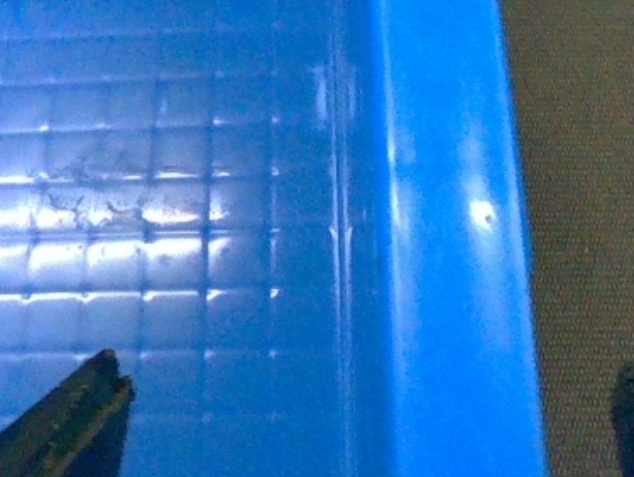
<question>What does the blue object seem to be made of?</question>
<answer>Shiny plastic</answer>
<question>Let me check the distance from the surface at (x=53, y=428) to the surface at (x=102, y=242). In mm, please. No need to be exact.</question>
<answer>163</answer>
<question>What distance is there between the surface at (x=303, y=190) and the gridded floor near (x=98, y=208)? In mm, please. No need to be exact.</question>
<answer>73</answer>
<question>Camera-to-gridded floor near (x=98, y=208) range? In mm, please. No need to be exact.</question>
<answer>239</answer>
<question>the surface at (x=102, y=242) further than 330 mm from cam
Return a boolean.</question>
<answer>false</answer>
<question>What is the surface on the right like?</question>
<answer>Brown, woven-looking texture</answer>
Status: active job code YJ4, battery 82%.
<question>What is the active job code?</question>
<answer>YJ4</answer>
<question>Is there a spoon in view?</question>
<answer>No</answer>
